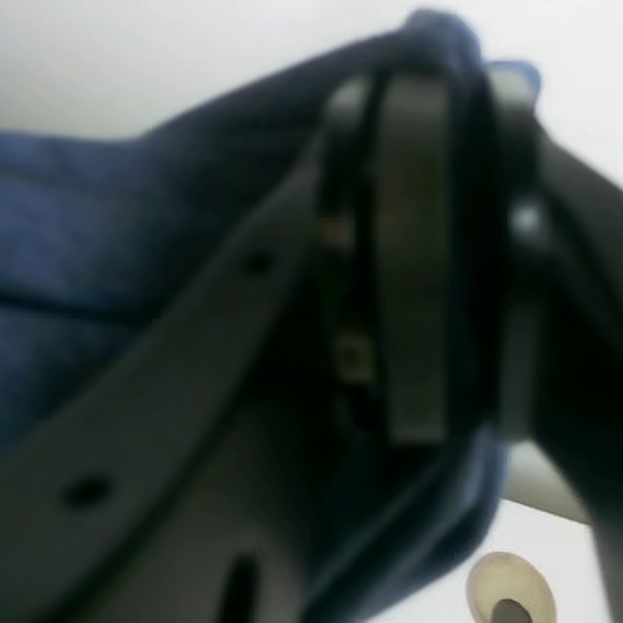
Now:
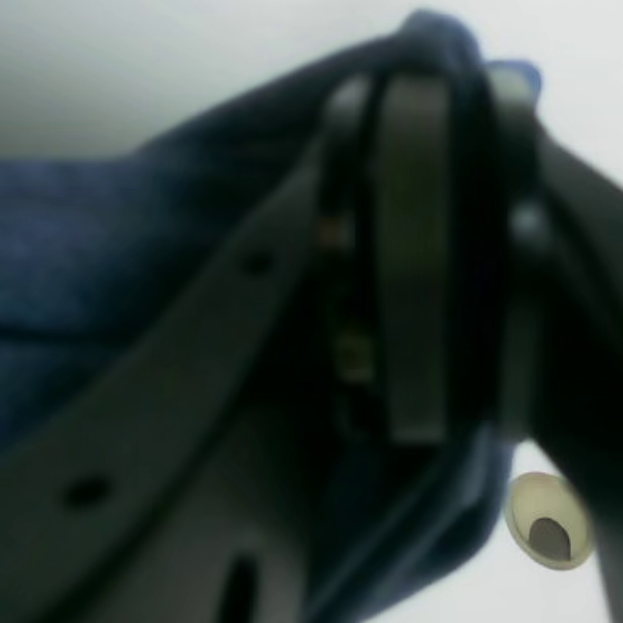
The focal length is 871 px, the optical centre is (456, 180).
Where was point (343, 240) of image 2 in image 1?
on the gripper
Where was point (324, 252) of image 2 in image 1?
on the gripper
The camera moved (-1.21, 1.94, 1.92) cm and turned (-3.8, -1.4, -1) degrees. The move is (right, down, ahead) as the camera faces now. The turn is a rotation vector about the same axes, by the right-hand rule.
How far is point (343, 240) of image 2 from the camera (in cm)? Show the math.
In image 1: it moves with the camera, so can't triangulate
Depth by eye ≈ 9.1 cm
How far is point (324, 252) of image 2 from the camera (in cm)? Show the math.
In image 1: it moves with the camera, so can't triangulate
Depth by eye ≈ 8.9 cm
